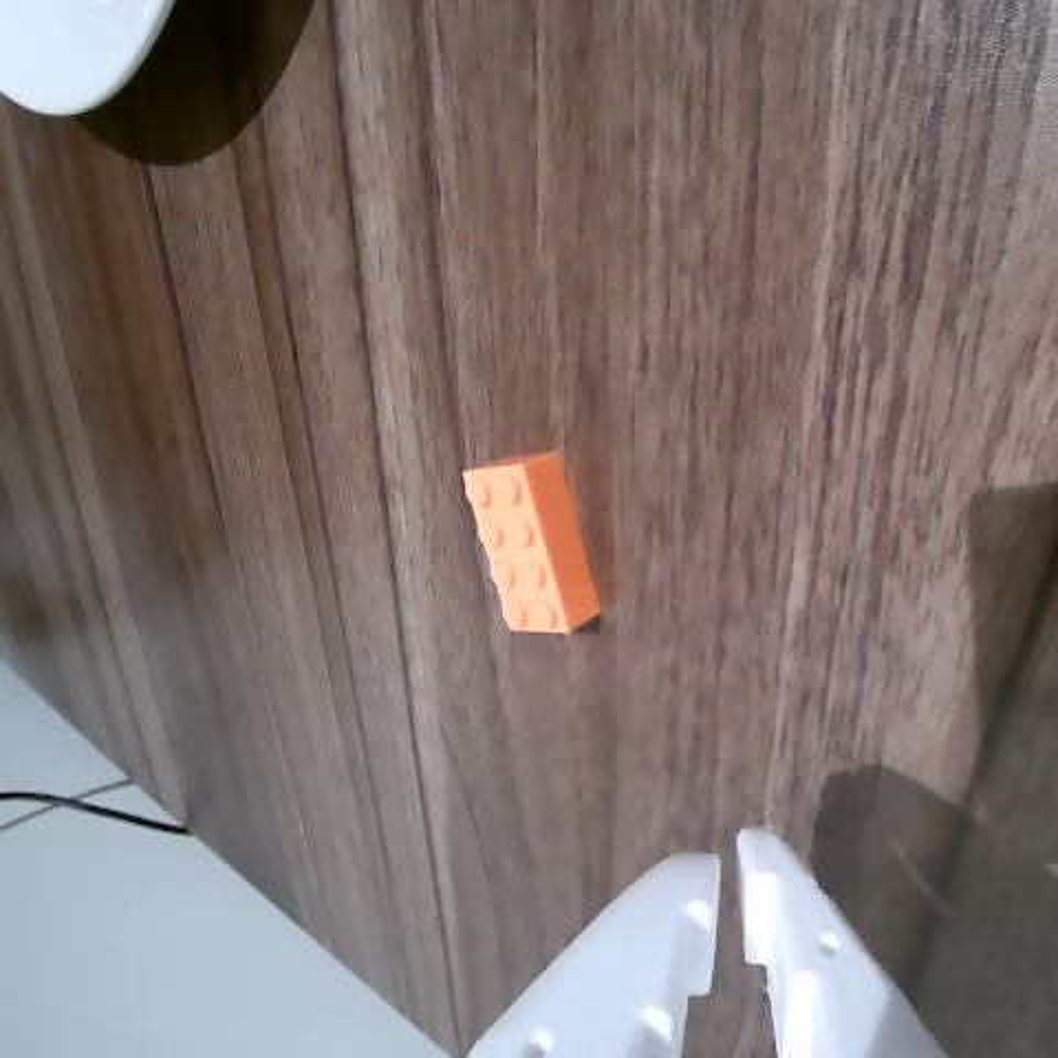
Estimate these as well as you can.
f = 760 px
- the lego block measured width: 2 centimeters
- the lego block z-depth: 15 centimeters
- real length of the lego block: 3 centimeters
